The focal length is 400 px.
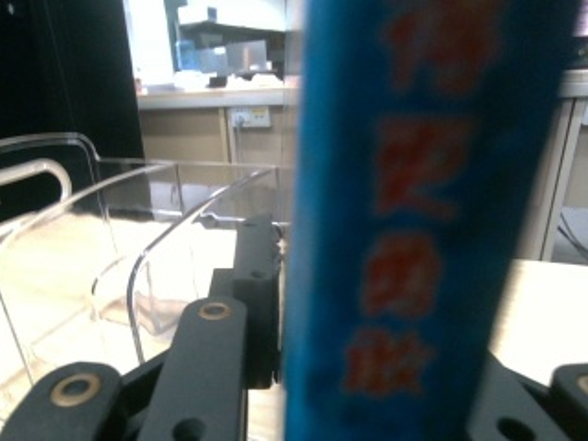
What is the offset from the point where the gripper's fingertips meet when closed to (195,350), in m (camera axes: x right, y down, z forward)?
(-0.014, 0.014, -0.051)

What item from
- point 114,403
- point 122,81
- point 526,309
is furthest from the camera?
point 122,81

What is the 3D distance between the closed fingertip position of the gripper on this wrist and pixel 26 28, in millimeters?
1509

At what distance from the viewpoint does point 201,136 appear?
6.013 feet

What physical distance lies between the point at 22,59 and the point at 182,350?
151.7 cm

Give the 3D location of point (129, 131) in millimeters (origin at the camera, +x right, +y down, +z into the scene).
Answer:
(-622, -337, 1457)

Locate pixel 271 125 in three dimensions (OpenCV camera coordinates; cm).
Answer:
(-10.2, -40.6, 171.4)

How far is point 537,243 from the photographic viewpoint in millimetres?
1458

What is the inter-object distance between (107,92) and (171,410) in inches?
60.47

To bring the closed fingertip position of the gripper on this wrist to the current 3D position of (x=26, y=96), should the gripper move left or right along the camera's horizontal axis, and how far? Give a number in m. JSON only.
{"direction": "left", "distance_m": 0.869}

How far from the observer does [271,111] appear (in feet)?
5.543

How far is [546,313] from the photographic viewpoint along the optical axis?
1.041ft

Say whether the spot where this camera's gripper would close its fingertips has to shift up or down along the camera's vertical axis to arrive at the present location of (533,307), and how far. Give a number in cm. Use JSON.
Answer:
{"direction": "down", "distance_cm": 6.1}

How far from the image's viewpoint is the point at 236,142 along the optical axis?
179.5 centimetres

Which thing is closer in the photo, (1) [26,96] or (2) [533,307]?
(2) [533,307]

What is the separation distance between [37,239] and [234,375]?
7.07 inches

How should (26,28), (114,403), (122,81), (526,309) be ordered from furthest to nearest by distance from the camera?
(122,81)
(26,28)
(526,309)
(114,403)

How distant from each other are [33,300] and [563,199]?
5.062ft

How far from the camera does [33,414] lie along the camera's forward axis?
0.158ft

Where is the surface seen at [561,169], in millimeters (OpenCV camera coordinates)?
(836, -159, 1329)

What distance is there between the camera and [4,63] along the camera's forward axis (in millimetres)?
1153

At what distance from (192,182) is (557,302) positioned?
0.297 m

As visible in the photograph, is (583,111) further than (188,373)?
Yes

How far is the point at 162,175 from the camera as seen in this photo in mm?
269

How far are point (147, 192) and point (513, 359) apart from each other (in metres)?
0.266

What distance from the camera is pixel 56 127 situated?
1286 mm

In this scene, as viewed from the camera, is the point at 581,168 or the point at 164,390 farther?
the point at 581,168
